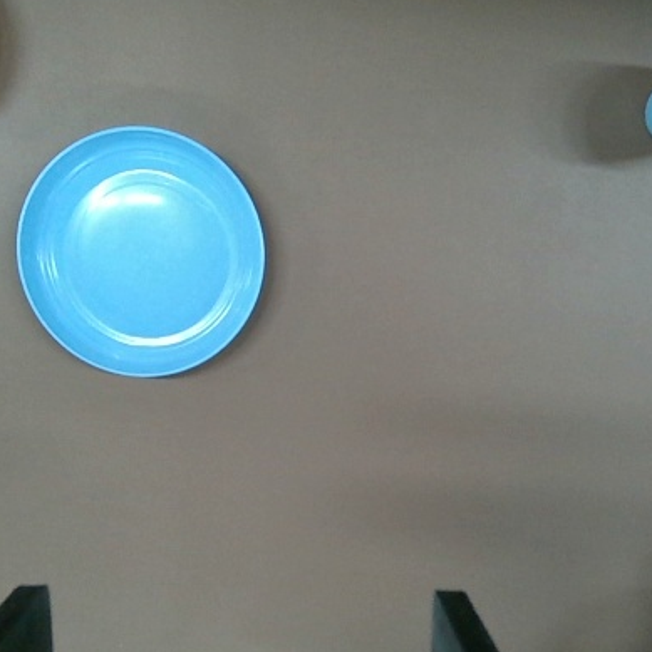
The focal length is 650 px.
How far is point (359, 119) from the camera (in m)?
0.52
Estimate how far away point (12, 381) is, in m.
0.56
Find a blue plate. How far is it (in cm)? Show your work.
Pixel: (141, 248)
Opposite edges: (50, 162), (230, 342)
Size in pixels = sqrt((230 - 50)^2 + (342 - 162)^2) = 255 px
True size: about 20.1 cm
Distance = focal length * true size / size in pixels = 650 * 20.1 / 255 = 51.2 cm
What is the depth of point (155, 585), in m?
0.60
